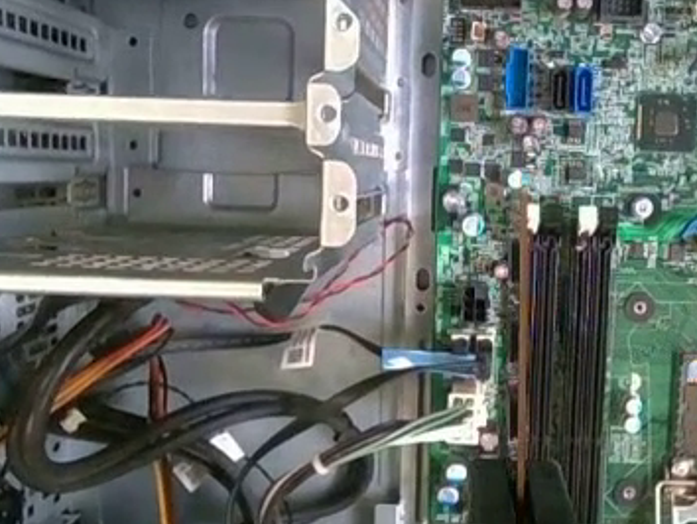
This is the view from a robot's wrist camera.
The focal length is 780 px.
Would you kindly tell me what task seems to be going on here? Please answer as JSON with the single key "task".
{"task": "working on the inside of an open desktop computer"}
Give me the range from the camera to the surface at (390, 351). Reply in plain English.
Estimated at 29.3cm.
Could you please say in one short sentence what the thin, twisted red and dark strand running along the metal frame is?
It is a twisted pair of thin wires.
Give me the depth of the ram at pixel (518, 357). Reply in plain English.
I'd estimate 29.3cm.
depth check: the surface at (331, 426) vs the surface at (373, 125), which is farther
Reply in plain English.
The surface at (331, 426) is more distant.
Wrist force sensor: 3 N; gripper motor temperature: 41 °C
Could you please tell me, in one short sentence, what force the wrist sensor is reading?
The wrist force sensor is reading 3 N.
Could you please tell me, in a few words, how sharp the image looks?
Somewhat soft and grainy
